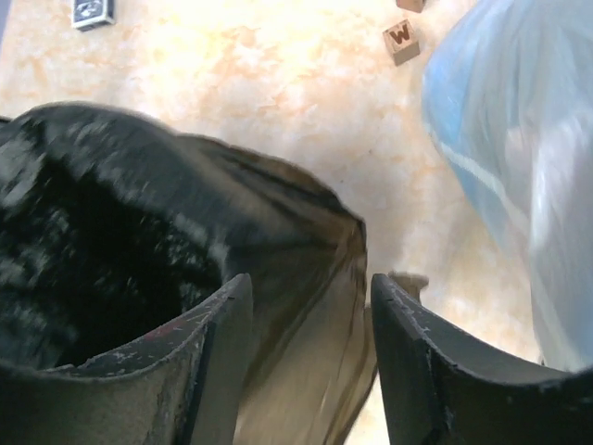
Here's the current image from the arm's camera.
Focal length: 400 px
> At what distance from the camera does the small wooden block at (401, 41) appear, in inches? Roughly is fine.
Roughly 17 inches.
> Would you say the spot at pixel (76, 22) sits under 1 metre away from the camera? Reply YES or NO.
YES
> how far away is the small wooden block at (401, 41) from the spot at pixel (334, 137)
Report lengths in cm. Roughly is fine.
13 centimetres or so.
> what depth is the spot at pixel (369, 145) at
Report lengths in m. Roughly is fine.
Around 0.46 metres.
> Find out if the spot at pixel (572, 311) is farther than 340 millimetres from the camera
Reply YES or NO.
NO
